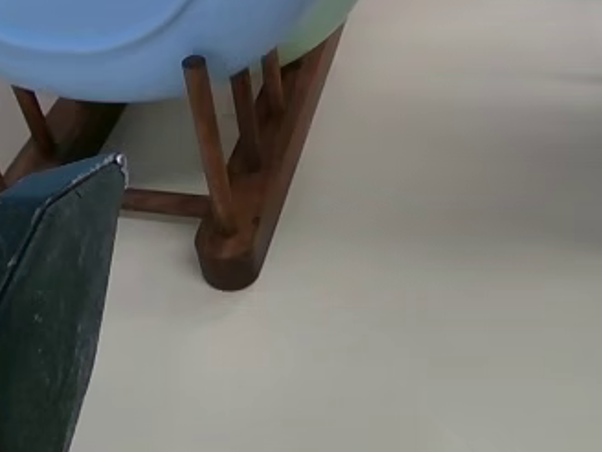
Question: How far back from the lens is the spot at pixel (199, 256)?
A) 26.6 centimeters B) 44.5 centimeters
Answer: A) 26.6 centimeters

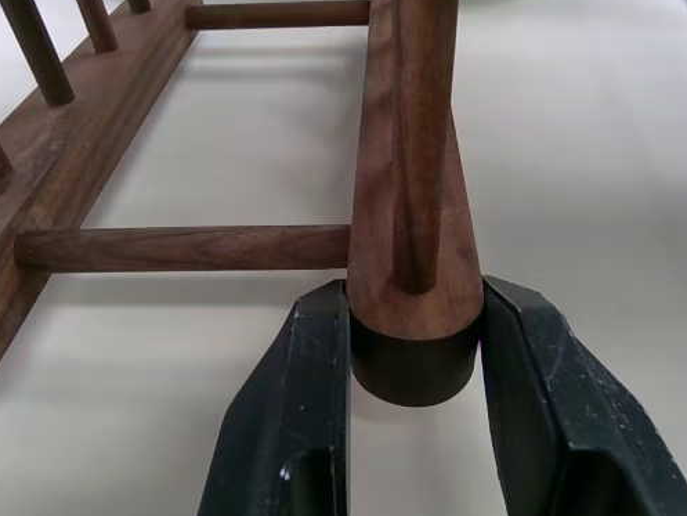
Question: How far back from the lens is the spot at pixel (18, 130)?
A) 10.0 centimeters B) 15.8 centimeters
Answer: B) 15.8 centimeters

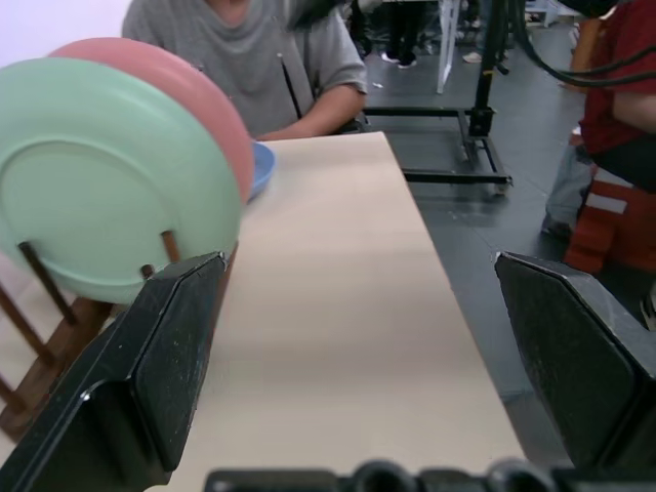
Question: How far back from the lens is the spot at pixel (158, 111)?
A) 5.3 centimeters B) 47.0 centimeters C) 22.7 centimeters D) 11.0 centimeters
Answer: C) 22.7 centimeters

